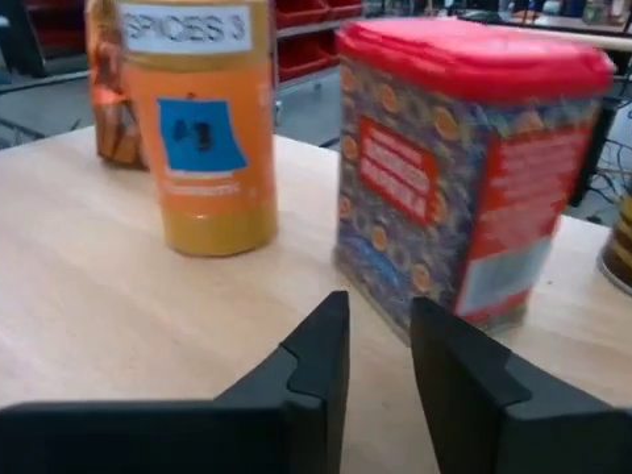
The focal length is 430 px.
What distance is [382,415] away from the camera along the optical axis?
4.19 inches

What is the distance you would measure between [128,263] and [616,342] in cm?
16.8

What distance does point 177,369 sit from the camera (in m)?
0.121

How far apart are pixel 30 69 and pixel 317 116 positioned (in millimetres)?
2690

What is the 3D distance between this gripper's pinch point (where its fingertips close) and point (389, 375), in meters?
0.021

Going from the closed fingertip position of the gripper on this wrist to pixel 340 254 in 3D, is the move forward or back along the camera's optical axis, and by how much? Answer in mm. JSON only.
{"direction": "forward", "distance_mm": 47}

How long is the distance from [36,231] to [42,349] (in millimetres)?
74

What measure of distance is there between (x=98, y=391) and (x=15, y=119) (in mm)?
3642

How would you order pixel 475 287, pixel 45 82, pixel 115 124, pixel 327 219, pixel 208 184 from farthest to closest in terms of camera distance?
1. pixel 45 82
2. pixel 115 124
3. pixel 327 219
4. pixel 208 184
5. pixel 475 287

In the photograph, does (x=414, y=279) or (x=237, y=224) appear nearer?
(x=414, y=279)

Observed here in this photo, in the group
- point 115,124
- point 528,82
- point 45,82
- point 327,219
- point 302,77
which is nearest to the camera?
point 528,82

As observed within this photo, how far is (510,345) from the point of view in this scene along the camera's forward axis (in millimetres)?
125

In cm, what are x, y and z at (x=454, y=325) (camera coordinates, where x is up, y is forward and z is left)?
(-1.8, 8.5, -2.8)

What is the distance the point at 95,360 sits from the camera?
124mm

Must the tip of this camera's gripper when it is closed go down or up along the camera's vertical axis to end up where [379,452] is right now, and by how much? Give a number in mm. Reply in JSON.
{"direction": "down", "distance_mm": 31}

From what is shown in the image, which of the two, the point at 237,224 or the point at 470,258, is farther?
the point at 237,224

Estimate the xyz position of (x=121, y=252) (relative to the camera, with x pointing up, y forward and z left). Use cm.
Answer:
(-0.6, 16.9, 7.5)

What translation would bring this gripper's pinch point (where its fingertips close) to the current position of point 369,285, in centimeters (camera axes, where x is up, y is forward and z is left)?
(0.3, 3.2, -0.1)

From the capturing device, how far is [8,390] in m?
0.116

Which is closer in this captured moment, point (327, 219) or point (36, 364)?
point (36, 364)

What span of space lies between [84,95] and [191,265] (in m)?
3.946

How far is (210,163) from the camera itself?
0.144m

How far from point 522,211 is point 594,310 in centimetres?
6.4

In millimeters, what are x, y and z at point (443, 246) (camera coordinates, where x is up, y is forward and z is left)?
(-2, 103, -31)

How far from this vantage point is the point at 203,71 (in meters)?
0.128

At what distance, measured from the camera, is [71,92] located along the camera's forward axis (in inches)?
140.03

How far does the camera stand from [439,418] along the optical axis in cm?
8.2
